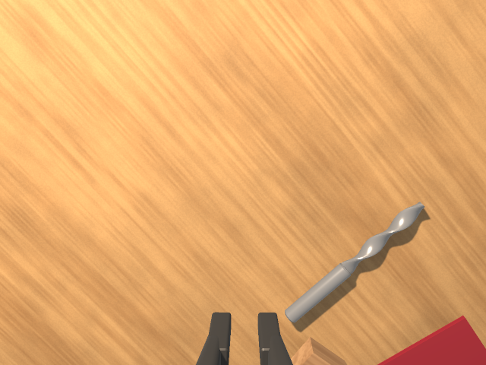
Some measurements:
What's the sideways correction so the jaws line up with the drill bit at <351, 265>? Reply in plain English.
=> 6.1 cm to the right to line up with the drill bit at <351, 265>.
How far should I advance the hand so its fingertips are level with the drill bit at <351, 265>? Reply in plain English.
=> Roughly 9.3 cm ahead of the tips.
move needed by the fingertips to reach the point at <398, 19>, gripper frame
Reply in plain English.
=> You'd move 8.0 cm to the right, 12.6 cm up and 8.5 cm forward.
